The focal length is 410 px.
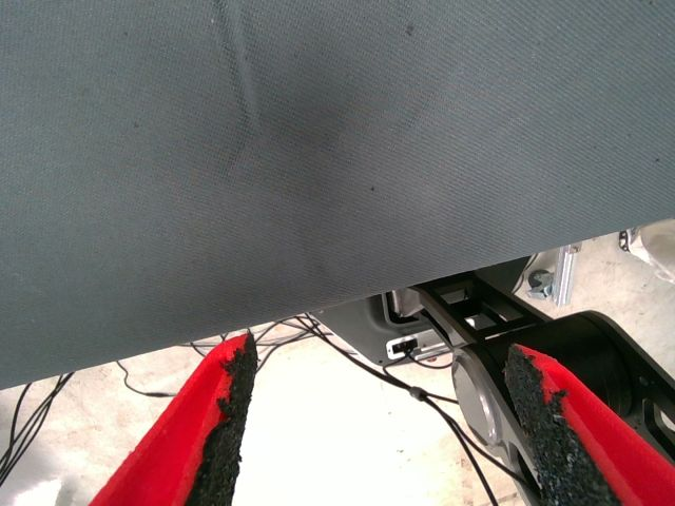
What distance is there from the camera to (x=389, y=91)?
0.118 metres

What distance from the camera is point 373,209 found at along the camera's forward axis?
13.5 centimetres

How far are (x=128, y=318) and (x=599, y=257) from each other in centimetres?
148.3

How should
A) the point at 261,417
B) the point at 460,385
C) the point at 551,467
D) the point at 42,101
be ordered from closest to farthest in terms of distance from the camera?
1. the point at 551,467
2. the point at 42,101
3. the point at 460,385
4. the point at 261,417

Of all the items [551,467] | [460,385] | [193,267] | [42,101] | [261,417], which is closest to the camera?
[551,467]

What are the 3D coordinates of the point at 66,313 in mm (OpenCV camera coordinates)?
(-89, 18, 131)

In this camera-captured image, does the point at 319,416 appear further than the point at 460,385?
Yes

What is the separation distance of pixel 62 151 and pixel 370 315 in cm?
79.1

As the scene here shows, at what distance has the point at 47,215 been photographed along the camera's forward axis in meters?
0.116

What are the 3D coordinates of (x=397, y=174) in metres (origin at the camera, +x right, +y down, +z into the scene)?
(0.017, -0.026, 0.131)

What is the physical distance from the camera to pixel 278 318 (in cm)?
14.8

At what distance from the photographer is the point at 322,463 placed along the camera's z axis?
155.4cm

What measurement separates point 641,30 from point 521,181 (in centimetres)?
5.5

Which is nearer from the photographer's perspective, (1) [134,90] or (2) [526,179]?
(1) [134,90]

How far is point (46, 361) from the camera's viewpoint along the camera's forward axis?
0.138 meters

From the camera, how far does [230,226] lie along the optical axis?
0.128m

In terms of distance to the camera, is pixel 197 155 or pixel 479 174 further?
pixel 479 174

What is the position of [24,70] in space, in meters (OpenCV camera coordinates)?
(-0.077, -0.045, 0.098)

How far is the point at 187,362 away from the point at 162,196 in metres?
1.178

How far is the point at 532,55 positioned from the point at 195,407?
0.423 feet

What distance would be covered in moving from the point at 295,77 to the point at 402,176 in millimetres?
44

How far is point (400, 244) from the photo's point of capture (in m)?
0.143

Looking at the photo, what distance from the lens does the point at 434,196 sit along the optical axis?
13.7cm
